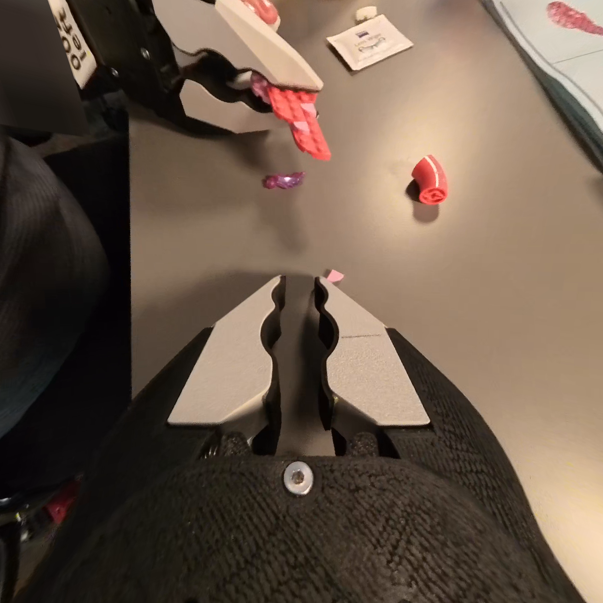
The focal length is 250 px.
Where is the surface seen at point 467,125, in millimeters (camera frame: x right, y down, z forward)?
(117, -124, 179)

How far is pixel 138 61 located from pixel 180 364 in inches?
8.30

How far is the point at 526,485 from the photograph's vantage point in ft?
0.374

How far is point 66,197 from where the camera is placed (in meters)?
0.269

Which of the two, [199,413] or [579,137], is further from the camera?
[579,137]

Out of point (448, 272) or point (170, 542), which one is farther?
point (448, 272)

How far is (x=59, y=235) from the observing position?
0.240 meters

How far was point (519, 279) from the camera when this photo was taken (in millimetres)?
142

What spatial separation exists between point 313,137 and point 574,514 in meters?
0.215

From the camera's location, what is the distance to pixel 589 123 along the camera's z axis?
0.159 m

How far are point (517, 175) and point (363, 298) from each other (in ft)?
0.420

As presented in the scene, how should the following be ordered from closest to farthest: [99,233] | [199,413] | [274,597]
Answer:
1. [274,597]
2. [199,413]
3. [99,233]

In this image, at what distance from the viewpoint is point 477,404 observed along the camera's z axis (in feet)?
0.414

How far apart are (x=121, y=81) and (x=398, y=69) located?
0.212m

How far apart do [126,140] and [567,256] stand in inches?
18.12

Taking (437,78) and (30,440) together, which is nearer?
(437,78)

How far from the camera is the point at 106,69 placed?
0.602ft

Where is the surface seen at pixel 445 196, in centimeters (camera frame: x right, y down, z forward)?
(8.7, -6.4, 15.5)

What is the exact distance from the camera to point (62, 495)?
29.5cm

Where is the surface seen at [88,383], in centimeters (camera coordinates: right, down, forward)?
(-21.7, 8.4, 25.9)

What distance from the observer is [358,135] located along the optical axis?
0.622 ft

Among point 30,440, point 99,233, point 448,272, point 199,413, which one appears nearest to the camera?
point 199,413

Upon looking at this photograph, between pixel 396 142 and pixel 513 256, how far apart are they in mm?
110
